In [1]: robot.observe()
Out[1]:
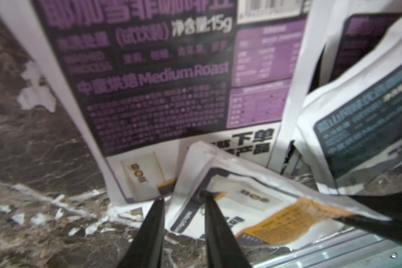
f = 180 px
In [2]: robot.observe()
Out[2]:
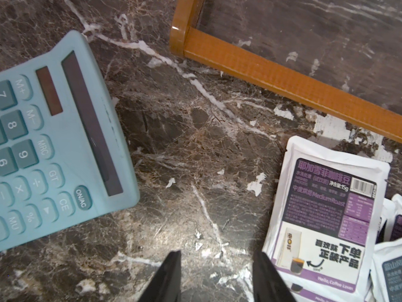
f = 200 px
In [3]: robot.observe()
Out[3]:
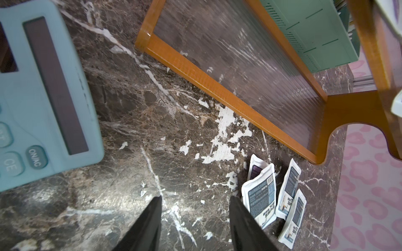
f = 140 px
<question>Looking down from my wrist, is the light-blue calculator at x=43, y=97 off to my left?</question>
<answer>Yes</answer>
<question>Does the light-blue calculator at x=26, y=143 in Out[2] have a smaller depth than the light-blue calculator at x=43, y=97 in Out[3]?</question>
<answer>No</answer>
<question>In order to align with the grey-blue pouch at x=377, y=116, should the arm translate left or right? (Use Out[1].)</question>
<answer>Right</answer>
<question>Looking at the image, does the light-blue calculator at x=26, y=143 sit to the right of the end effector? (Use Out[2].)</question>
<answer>No</answer>
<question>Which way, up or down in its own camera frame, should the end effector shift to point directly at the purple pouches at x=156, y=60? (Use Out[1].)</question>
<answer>Up</answer>
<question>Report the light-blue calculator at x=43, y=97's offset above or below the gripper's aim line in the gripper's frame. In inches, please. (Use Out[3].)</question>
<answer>Up: 2.3 inches</answer>
